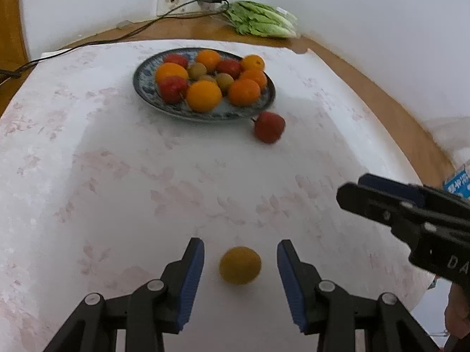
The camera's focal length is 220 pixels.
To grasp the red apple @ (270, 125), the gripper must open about 2.9 centimeters.
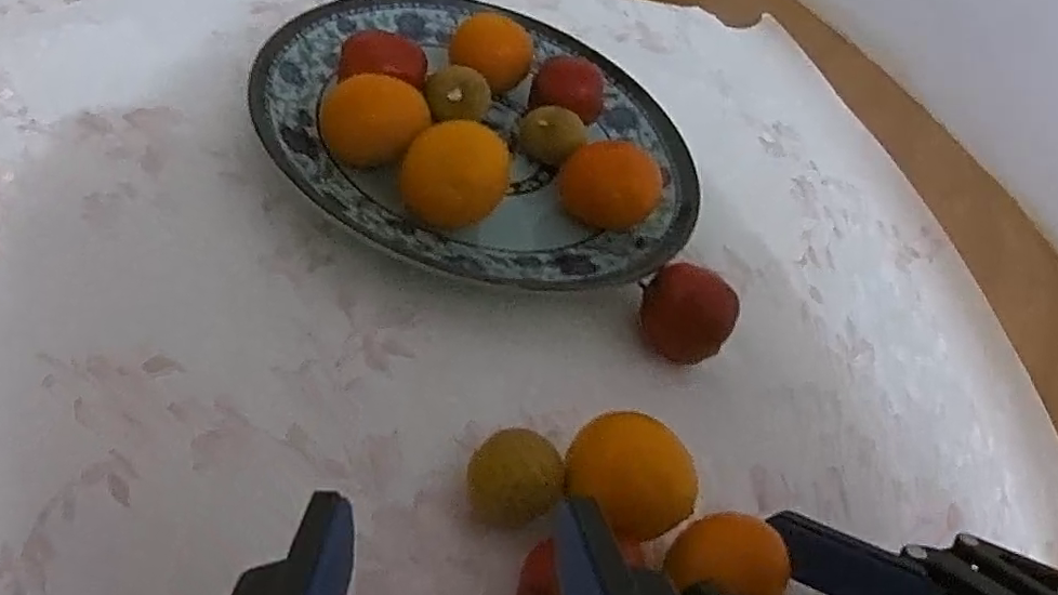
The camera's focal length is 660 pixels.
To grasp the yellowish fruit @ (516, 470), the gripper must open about 2.3 centimeters.
